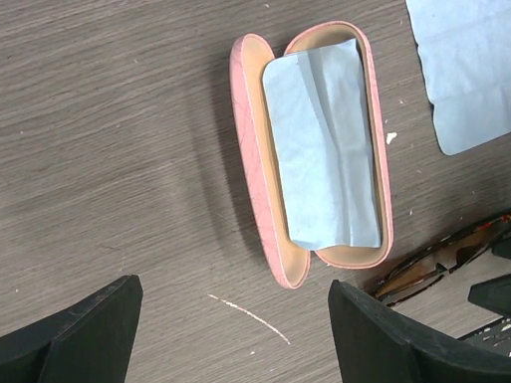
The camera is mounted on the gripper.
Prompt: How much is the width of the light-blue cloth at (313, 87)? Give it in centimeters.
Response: 6.1 cm

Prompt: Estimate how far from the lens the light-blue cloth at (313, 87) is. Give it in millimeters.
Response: 262 mm

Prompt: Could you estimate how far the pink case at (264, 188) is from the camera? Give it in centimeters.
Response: 22.9 cm

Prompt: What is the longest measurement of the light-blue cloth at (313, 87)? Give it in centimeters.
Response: 13.3 cm

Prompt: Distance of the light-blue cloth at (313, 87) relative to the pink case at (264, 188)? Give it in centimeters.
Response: 8.8 cm

